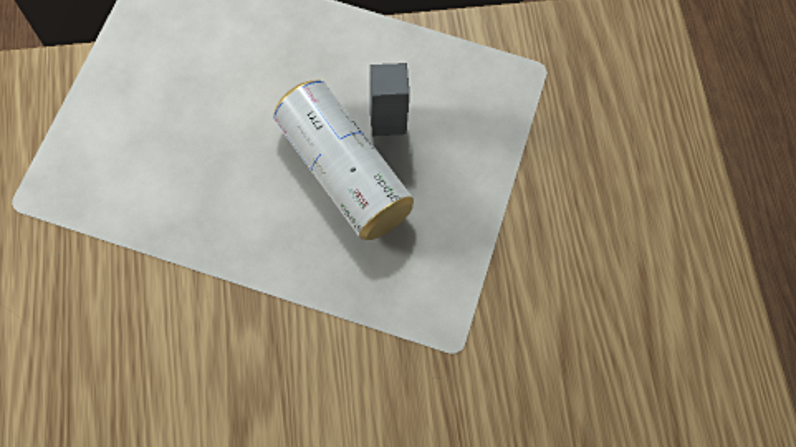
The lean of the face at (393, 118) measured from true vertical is 0 deg.
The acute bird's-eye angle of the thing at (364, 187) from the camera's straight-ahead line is 40 deg.
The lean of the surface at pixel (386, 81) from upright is 90 deg.
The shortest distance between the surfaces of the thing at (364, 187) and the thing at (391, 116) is 12 mm.
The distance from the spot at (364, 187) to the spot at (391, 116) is 75 mm.
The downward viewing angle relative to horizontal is 70 deg.
